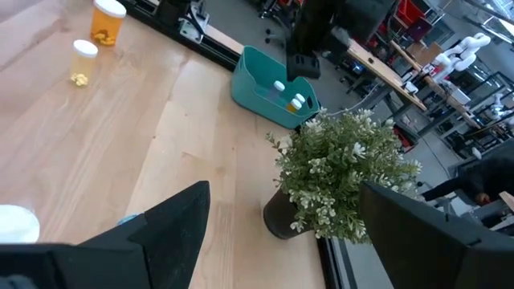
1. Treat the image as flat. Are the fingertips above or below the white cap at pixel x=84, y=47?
The fingertips appear below the white cap at pixel x=84, y=47 in the image.
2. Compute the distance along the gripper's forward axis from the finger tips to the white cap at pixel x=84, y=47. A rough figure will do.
26 cm forward.
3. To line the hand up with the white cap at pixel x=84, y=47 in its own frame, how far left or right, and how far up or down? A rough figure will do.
You'd move 23 cm to the left and 6 cm up.
